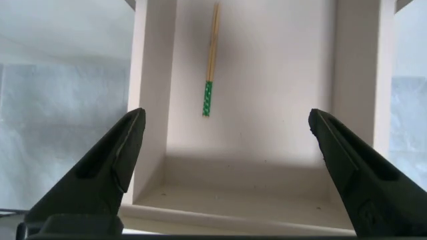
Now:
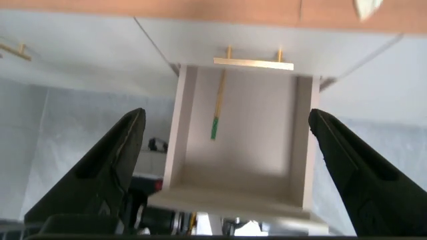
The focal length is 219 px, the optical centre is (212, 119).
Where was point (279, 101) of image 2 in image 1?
[307, 51]
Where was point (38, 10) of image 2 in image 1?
out of view
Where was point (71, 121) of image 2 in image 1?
[36, 105]
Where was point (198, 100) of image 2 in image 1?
[180, 57]
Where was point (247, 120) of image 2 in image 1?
[259, 83]
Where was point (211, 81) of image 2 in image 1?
[198, 26]
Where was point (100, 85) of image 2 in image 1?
[51, 52]
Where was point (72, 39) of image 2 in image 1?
out of view
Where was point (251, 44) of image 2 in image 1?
out of view
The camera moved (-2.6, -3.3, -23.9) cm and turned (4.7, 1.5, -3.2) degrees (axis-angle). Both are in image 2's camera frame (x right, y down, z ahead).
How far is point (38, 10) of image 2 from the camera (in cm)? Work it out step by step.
Match in image 1: out of view, so can't triangulate
Depth ≈ 33.1 cm
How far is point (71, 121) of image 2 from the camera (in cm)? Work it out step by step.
Match in image 1: (36, 105)
Lens distortion: small
Corrected for the turn = (36, 105) rotated by (-4.7, -1.5, 3.2) degrees = (28, 113)
Parallax in x = 28 − 71 = -43 px
Pixels from centre = 28 − 212 = -184 px
Depth = (focal length × move right − pixels from centre × move ahead) ÷ parallax = (219 × (-2.6) − (-184) × (-23.9)) ÷ (-43) = (-569.4 − 4397.6) ÷ (-43) = -4967 ÷ (-43) = 115.5 cm
